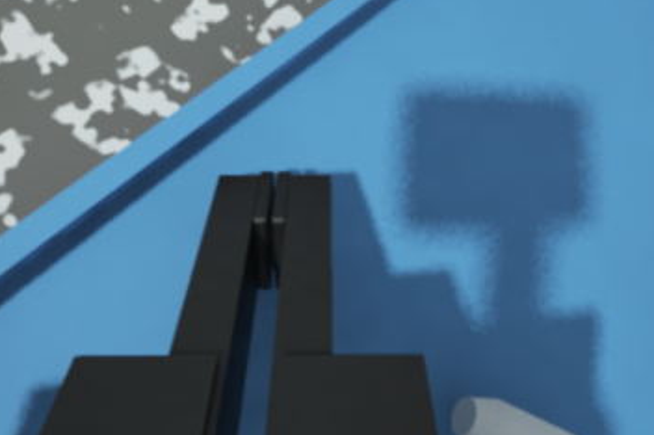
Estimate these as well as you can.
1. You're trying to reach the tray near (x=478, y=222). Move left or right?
right
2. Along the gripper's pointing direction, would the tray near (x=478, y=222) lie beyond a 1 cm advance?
Yep
